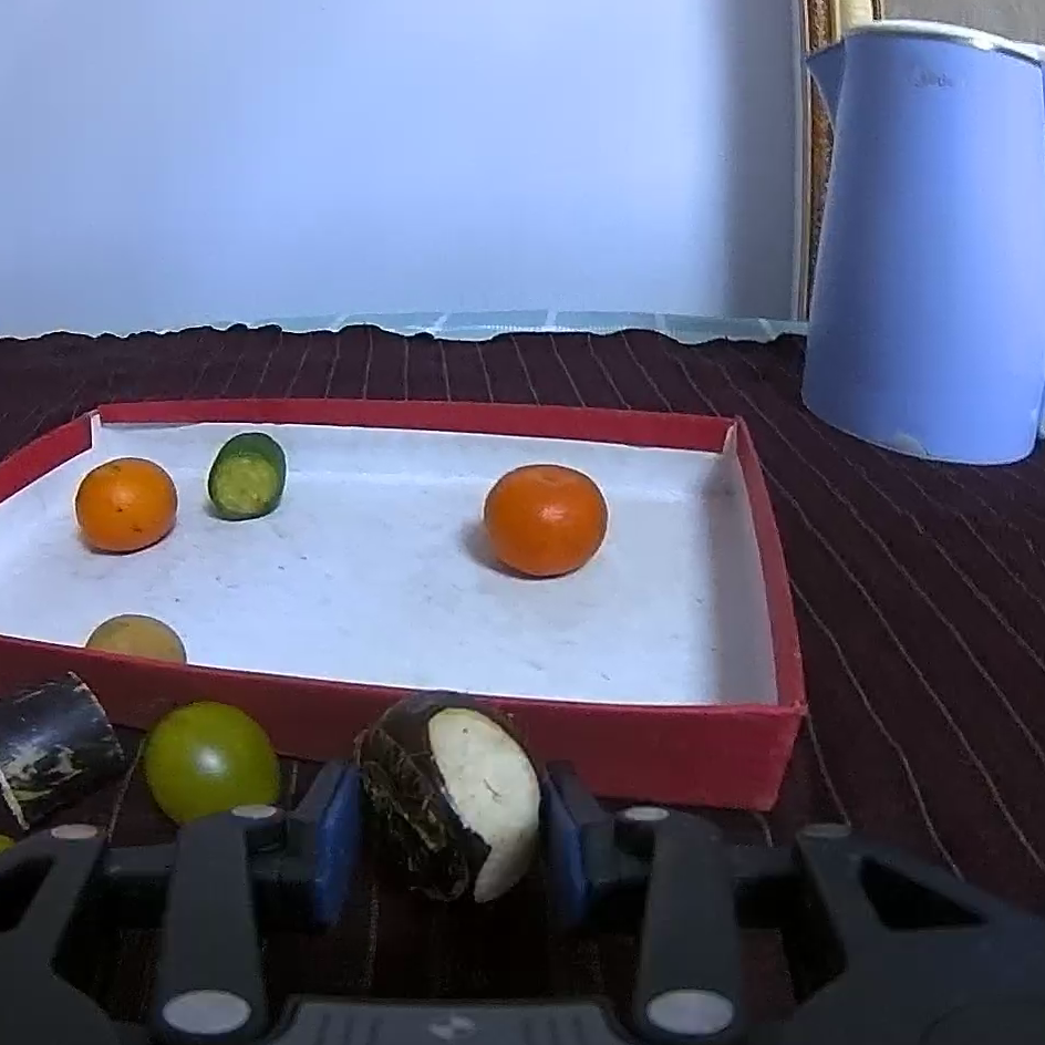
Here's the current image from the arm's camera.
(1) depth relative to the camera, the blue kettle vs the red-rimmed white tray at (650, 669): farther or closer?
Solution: farther
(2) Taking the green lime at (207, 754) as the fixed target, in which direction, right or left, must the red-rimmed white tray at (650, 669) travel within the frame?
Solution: left
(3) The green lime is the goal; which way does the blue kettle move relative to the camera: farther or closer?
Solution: closer
